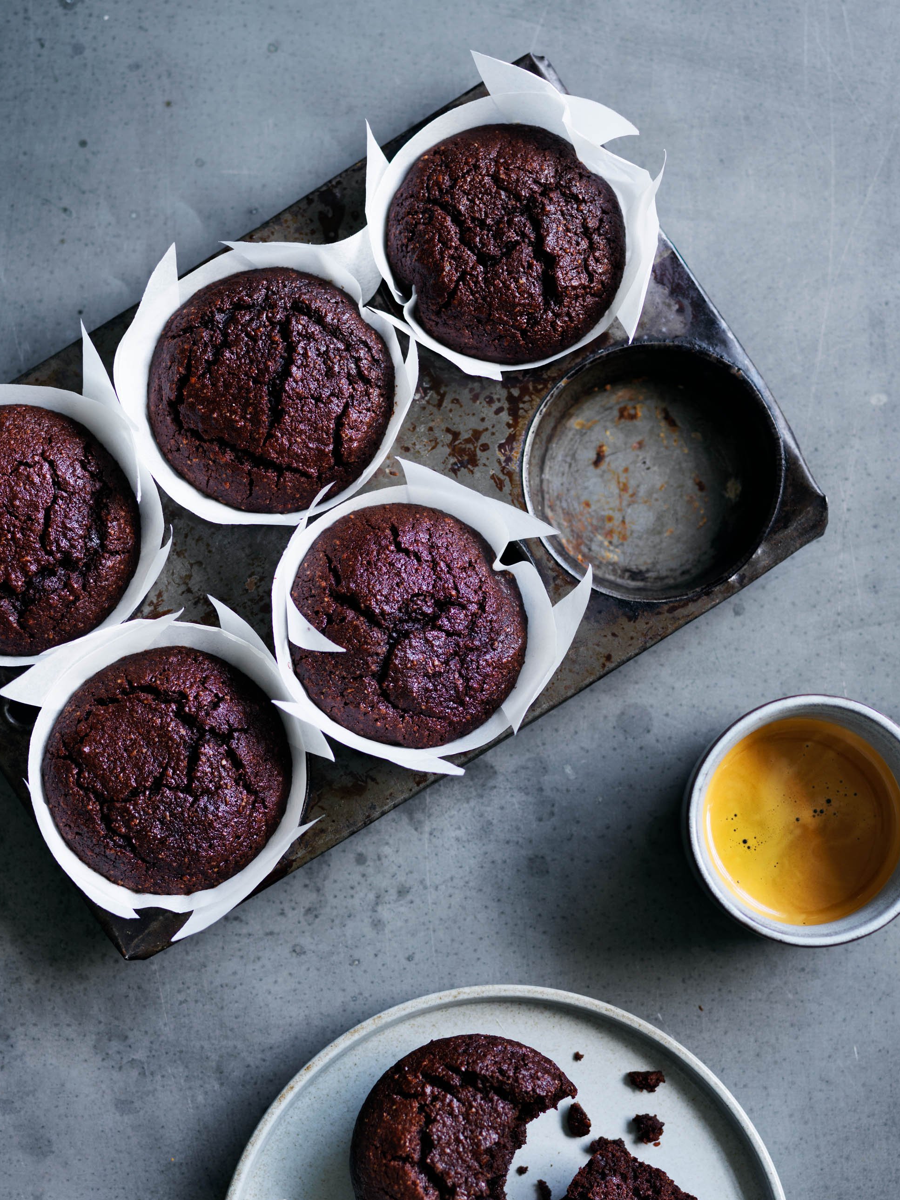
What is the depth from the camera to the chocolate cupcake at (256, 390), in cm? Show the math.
Edges: (147, 390), (394, 390)
Physical size across the line of sight ≈ 6.8 cm
Size in pixels = 394 - 147 = 247 px
Focal length ≈ 2060 px
Distance from the camera = focal length · physical size / size in pixels = 2060 · 6.8 / 247 = 56.7 cm
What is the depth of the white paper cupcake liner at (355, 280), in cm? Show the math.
Edges: (113, 377), (417, 377)
Physical size across the line of sight ≈ 8.5 cm
Size in pixels = 417 - 113 = 304 px
Distance from the camera = focal length · physical size / size in pixels = 2060 · 8.5 / 304 = 57.6 cm
